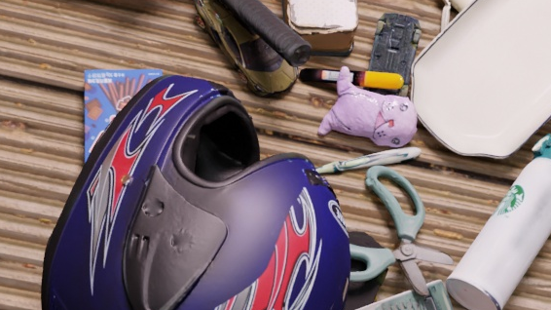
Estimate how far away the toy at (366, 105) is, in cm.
101.9
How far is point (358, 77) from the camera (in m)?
1.02
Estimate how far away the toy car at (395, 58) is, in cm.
105.9
